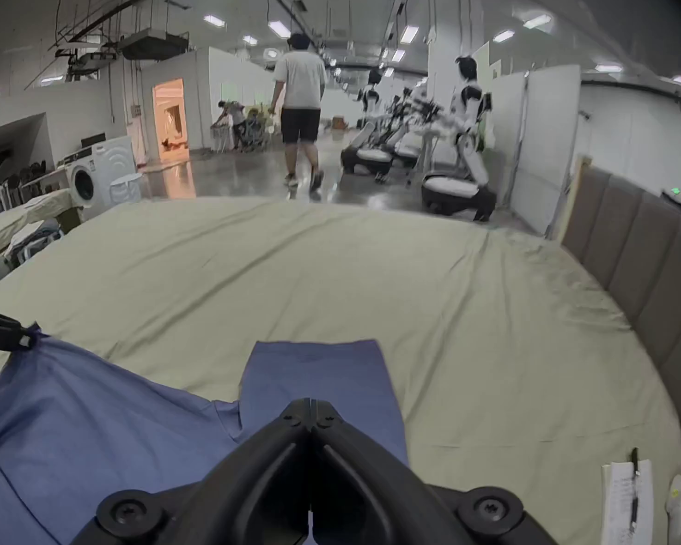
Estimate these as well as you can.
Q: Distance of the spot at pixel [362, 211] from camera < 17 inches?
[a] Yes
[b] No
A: [b]
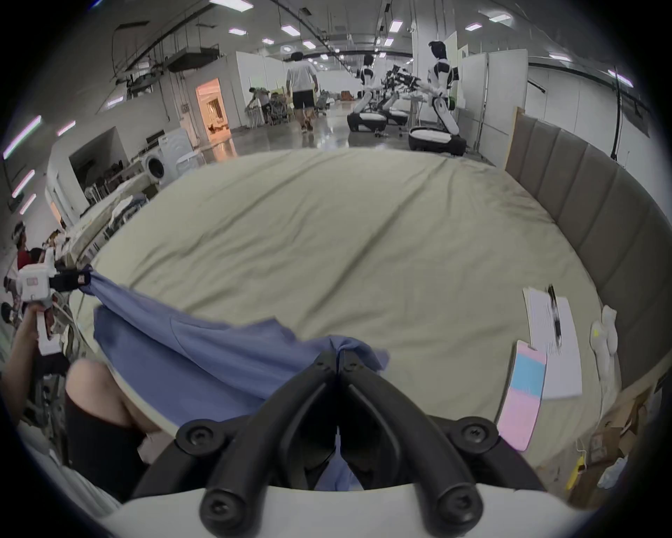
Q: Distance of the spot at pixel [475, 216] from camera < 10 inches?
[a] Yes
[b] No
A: [b]
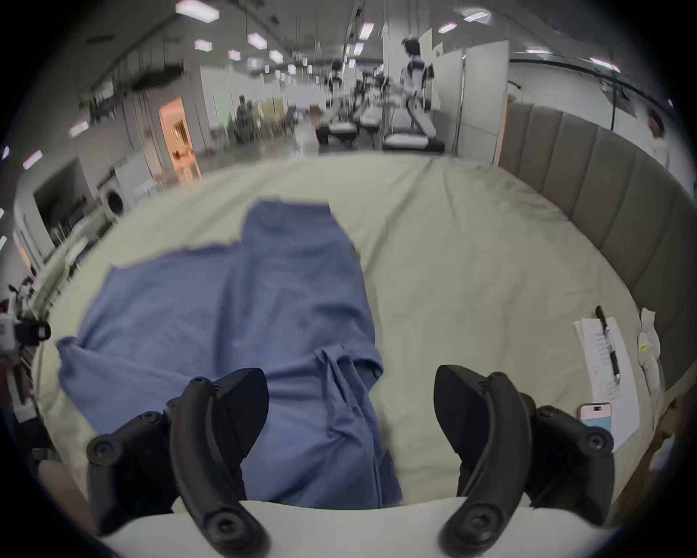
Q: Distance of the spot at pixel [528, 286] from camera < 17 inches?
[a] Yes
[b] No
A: [a]
